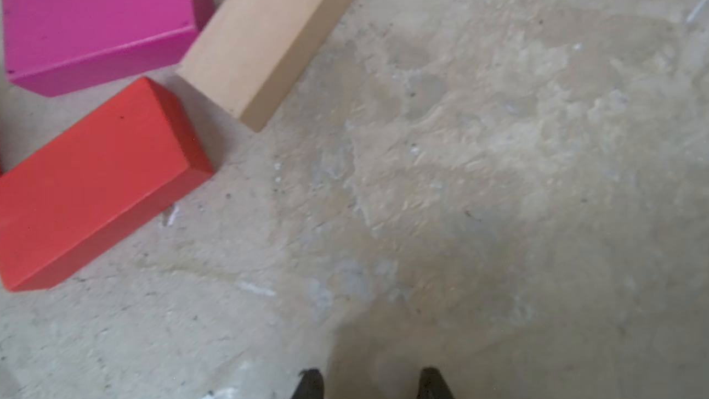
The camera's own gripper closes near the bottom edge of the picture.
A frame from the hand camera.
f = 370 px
Query: In the gripper's frame of reference, is the red block at (126, 163) up or down from the jaws' axis, and how much? Answer in a sentence.
Result: To bring the jaws onto the red block at (126, 163) vertically in the wrist view, the gripper should travel 4.5 cm up.
Query: Would moving the gripper 6 cm in its pointing direction leave it still before the red block at (126, 163)? Return a boolean.
Result: False
Query: The red block at (126, 163) on the left side of the tool? Return a boolean.
Result: True
